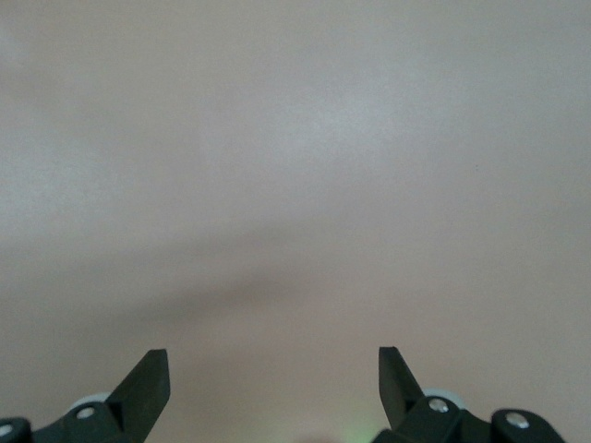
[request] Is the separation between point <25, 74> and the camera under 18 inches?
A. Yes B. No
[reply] B. No
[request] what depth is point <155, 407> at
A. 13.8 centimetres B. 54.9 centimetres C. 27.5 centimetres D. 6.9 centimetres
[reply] A. 13.8 centimetres
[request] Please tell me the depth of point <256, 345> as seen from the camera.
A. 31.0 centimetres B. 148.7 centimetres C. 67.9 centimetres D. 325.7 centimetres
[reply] C. 67.9 centimetres
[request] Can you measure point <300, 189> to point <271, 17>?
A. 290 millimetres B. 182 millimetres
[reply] A. 290 millimetres
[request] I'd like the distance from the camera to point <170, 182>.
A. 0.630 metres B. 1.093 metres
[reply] A. 0.630 metres
